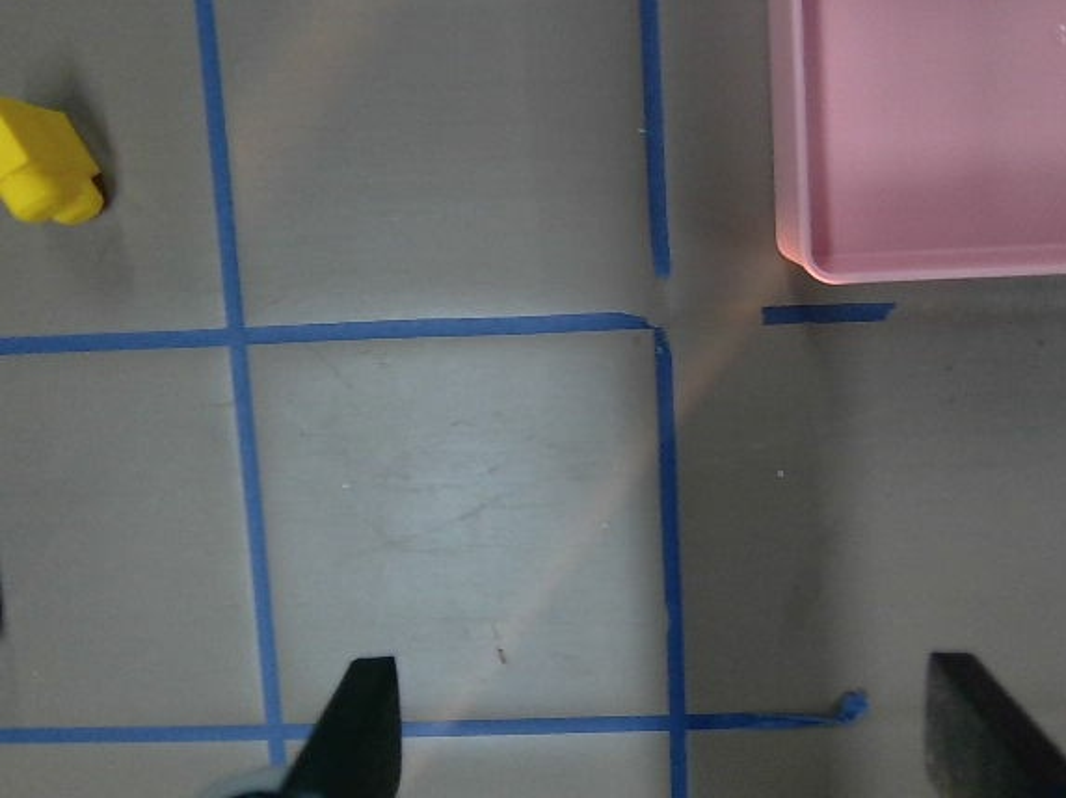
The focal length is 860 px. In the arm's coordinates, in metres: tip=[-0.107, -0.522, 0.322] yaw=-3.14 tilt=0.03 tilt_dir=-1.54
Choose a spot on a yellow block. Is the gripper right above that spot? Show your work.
Yellow block: pixel (47, 166)
Where the gripper would land: (627, 409)
Error right in the picture ≈ -0.286 m
Error up in the picture ≈ 0.135 m
Picture right, in the arm's axes = (cos(yaw), sin(yaw)) = (cos(-3.14), sin(-3.14)) = (-1.000, -0.002)
Picture up, in the arm's axes = (-sin(yaw), cos(yaw)) = (0.002, -1.000)
Move = error right × picture right + error up × picture up = -0.286 × (-1.000, -0.002) + 0.135 × (0.002, -1.000) = (0.286, -0.134) m
Goal = tip + move = (-0.107, -0.522) + (0.286, -0.134) = (0.179, -0.656) m
Length of the move = √(0.286² + (-0.134)²) = 0.316 m
Lined up (within 0.02 m)? 0.316 ≥ 0.02, so no
